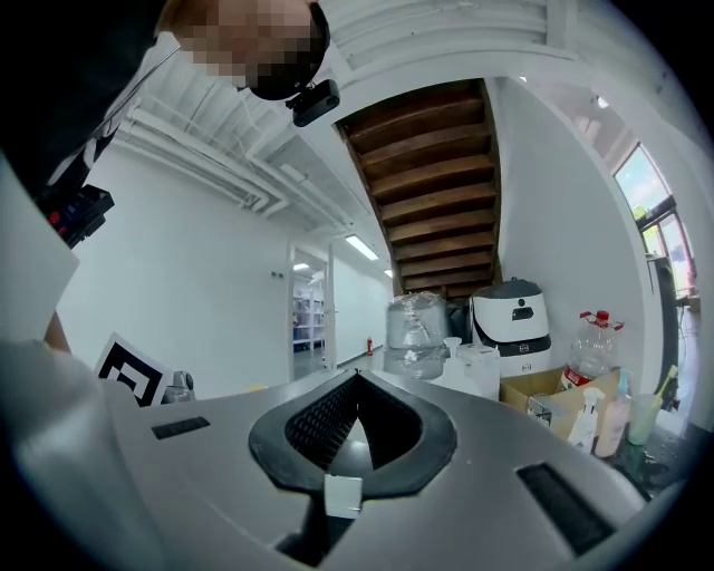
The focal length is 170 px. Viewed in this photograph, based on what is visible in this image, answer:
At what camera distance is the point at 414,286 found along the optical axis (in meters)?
2.247

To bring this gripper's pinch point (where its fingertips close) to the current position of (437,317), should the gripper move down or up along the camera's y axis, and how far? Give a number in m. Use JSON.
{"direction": "down", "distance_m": 0.168}

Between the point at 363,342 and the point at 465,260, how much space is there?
9.236 feet

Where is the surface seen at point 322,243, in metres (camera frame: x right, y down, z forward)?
(-0.629, -0.779, 2.894)

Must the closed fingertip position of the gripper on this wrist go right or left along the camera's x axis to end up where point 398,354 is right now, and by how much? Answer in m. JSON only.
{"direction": "right", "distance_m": 0.311}

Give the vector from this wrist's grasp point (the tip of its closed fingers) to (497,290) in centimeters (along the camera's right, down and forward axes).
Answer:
(96.4, -3.3, 86.6)

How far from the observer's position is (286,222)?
7.276 ft

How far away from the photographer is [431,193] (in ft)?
4.757

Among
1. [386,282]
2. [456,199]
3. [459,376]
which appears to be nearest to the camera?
[459,376]

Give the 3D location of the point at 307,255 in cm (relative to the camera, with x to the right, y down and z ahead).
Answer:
(-81.6, -50.6, 259.8)

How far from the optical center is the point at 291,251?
88.52 inches

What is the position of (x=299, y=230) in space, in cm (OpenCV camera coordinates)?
(-90.6, -88.2, 243.6)

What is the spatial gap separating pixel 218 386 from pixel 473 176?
3.108 meters

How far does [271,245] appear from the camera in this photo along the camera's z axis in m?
1.981

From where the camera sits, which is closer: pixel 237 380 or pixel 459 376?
pixel 459 376

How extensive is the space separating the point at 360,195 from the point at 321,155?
2.274 ft

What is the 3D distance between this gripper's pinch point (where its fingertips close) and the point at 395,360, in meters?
1.243

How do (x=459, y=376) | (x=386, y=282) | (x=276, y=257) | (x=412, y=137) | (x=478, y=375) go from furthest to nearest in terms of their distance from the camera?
1. (x=386, y=282)
2. (x=276, y=257)
3. (x=412, y=137)
4. (x=478, y=375)
5. (x=459, y=376)

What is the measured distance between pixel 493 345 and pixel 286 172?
7.510ft

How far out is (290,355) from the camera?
2041 millimetres

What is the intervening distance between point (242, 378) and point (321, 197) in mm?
2181

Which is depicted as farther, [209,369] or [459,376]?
[209,369]

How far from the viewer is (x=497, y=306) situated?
3.076ft

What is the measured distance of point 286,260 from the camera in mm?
2171

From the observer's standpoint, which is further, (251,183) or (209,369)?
(251,183)

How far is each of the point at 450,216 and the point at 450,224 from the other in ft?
0.289

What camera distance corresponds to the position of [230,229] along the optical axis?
4.956ft
